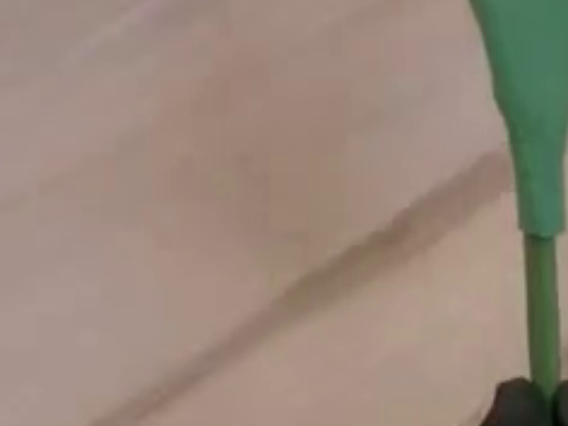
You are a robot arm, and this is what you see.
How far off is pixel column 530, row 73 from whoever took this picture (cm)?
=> 9.4 cm
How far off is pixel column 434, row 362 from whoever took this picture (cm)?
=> 17.4 cm
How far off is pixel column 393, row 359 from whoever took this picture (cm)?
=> 17.3 cm
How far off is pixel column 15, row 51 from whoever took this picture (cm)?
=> 18.1 cm
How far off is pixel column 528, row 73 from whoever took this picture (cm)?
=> 9.4 cm
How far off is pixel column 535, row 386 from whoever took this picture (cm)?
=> 9.5 cm
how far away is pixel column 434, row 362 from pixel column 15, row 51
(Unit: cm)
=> 11.0 cm
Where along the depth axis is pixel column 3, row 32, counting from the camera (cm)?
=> 18.2 cm
